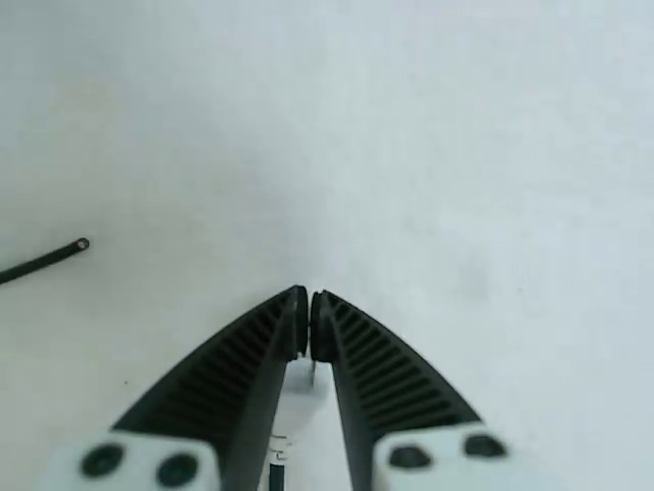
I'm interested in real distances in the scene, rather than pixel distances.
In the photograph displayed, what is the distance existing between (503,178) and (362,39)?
0.170 feet

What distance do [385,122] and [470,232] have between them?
1.54 inches

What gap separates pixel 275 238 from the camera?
0.13 metres

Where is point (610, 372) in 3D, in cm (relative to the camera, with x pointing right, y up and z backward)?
(8.9, -4.1, -14.3)

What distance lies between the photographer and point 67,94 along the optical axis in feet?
0.38

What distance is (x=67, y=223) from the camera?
0.419 ft

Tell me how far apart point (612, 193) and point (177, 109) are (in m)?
0.12

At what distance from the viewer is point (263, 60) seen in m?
0.12

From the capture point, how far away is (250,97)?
0.12 meters

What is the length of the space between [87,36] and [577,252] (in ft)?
0.46

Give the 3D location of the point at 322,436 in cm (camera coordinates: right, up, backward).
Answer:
(0.0, -6.5, -15.3)

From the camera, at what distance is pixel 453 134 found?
121 millimetres

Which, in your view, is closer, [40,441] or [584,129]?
[584,129]

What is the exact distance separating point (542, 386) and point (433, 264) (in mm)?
55

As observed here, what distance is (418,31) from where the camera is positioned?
0.372ft

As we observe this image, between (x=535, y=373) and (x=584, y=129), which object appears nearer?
(x=584, y=129)

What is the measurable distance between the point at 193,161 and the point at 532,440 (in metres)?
0.14

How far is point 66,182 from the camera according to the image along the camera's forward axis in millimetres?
124

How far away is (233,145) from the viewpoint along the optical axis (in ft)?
0.40

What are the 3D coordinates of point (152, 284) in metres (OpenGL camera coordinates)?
(-0.049, -0.013, -0.135)

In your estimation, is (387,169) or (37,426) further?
(37,426)
